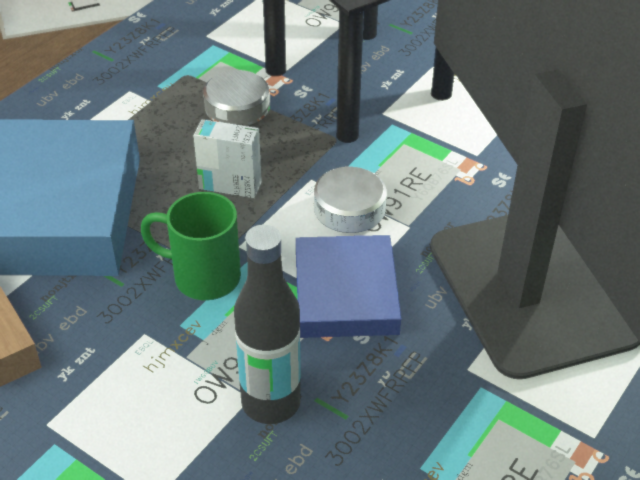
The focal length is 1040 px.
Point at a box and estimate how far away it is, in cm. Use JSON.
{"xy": [228, 158], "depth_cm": 121.2}
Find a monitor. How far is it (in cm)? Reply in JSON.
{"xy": [552, 179], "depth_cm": 98.7}
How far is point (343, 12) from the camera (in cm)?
119.0
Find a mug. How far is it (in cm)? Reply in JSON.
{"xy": [200, 257], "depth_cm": 108.6}
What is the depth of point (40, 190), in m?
1.16
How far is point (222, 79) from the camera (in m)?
1.36
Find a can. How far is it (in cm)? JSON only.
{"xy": [349, 199], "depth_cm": 119.9}
